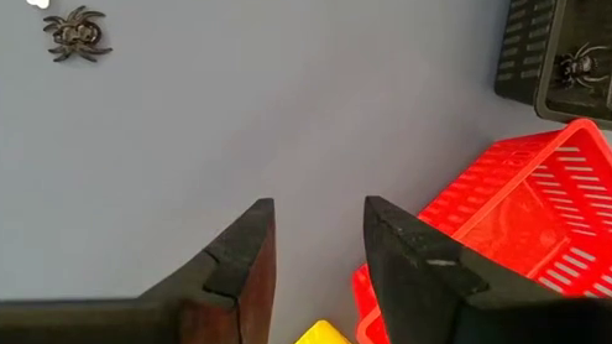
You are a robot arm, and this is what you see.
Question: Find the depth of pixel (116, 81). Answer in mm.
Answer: 200

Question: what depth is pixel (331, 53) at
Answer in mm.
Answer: 223

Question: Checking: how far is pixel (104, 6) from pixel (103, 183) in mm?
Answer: 92

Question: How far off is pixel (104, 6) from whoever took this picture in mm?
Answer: 193

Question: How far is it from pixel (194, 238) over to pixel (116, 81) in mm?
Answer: 94

